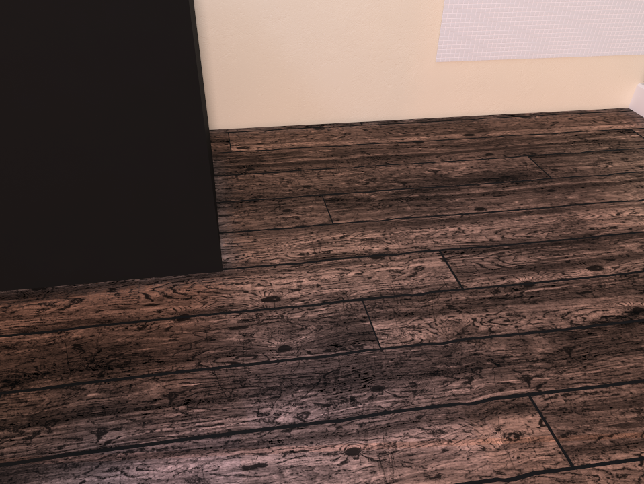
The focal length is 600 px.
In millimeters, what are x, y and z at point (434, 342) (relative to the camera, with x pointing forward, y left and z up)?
(1538, -293, -261)

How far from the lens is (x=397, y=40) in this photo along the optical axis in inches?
102

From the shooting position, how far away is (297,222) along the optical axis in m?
2.02

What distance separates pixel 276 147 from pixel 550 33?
133cm

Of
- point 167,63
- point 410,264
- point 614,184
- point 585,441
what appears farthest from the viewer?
point 614,184

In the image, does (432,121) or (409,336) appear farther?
(432,121)

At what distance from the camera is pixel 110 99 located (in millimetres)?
1405

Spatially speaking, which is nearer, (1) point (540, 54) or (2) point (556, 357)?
(2) point (556, 357)

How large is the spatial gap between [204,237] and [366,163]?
93 centimetres

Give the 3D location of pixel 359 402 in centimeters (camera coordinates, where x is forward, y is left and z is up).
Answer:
(137, -9, -37)

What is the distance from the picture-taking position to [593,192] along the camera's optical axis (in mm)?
2231

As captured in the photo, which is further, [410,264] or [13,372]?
[410,264]

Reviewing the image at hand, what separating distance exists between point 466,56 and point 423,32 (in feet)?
0.79

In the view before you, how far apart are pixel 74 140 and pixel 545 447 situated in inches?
51.0

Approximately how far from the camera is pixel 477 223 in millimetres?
2035

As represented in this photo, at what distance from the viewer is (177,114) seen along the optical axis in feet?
4.77

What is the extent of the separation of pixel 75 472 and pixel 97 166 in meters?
0.72

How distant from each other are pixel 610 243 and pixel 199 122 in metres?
1.36

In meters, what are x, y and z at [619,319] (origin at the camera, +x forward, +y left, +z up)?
(1.62, -0.82, -0.21)

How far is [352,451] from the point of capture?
4.14 ft

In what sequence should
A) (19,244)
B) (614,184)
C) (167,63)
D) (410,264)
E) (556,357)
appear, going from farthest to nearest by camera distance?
(614,184)
(410,264)
(19,244)
(556,357)
(167,63)

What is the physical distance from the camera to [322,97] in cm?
268

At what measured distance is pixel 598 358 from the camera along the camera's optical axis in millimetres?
1497
